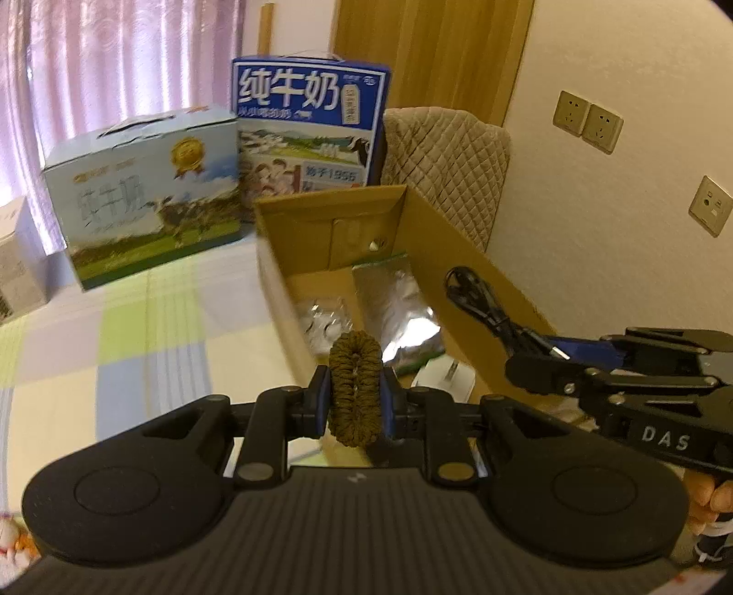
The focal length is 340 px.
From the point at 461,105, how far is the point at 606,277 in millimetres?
519

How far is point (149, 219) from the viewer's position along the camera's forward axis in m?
0.404

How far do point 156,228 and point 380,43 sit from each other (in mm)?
490

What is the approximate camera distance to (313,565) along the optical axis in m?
0.037

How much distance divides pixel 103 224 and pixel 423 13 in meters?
0.651

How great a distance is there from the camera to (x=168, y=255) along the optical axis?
459 millimetres

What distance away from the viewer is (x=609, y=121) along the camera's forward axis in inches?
20.34

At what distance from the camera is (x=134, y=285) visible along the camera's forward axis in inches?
16.64

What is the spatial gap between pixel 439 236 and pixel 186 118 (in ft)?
1.241

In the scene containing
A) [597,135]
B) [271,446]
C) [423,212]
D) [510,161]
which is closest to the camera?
[271,446]

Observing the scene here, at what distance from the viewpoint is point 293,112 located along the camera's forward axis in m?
0.437

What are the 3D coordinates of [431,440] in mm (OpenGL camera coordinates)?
(18, -35, -75)

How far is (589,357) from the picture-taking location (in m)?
0.158

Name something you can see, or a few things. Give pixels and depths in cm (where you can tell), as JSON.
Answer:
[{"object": "open cardboard box", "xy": [481, 270]}, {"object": "checked tablecloth", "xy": [138, 348], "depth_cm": 35.2}, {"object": "olive-brown braided hair tie", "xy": [355, 385]}, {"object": "cable", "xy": [486, 307]}]

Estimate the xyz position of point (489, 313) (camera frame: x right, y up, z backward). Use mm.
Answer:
(78, -13, -190)

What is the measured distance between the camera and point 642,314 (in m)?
0.564

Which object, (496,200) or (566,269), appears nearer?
(566,269)

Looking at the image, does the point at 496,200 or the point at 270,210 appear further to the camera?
the point at 496,200
